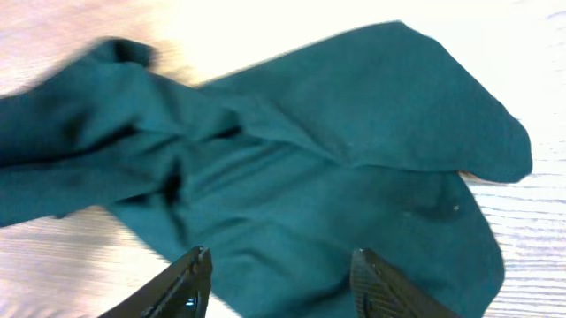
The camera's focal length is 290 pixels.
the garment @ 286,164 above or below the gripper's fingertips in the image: above
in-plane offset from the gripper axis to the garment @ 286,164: right: 0.4 centimetres and down: 4.0 centimetres
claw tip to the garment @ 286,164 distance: 16.1 centimetres
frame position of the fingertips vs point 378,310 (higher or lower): higher
